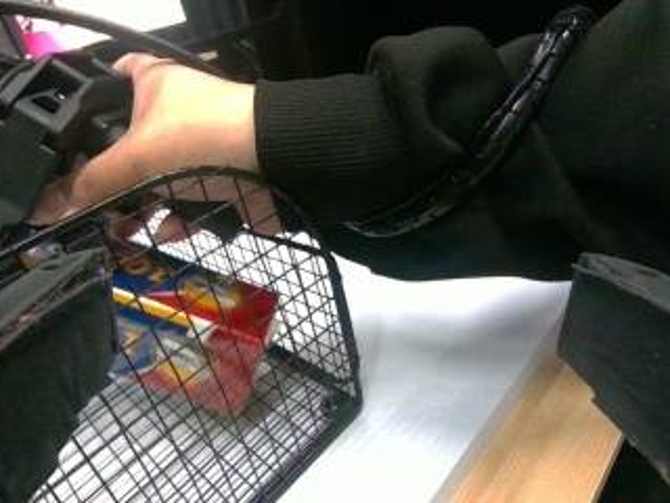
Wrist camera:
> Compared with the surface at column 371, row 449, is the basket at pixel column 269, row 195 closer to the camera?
Yes.
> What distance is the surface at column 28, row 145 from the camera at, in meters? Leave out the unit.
0.168
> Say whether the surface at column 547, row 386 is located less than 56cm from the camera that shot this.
Yes.
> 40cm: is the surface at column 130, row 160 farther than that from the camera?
No.
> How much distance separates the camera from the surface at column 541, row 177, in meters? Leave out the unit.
0.185
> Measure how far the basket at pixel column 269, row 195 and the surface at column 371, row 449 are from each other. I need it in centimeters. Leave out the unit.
13.9
